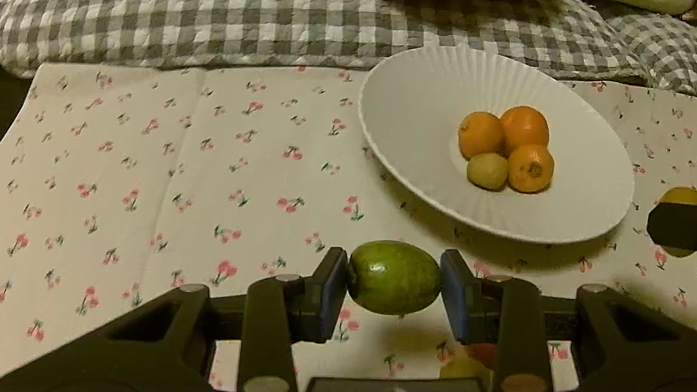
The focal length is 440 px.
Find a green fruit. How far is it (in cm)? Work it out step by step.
Location: (393, 277)
Opposite edges: (394, 241), (394, 316)
Apparent span = 316 - 241 = 75 px
Physical span: about 2.6 cm
Depth = focal length * physical span / apparent span = 440 * 2.6 / 75 = 15.3 cm
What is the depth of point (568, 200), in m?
0.297
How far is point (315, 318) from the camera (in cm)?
10.3
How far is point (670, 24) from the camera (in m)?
0.563
